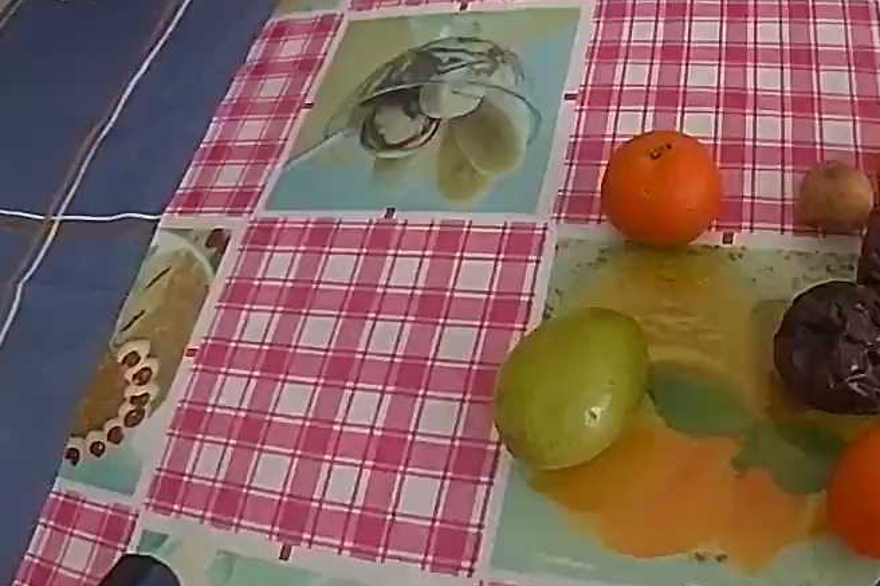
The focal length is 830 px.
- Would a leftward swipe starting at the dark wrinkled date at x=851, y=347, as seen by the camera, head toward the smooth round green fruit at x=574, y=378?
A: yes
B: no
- A
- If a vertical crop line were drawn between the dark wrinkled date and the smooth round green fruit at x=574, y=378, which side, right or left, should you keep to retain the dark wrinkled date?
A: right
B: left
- A
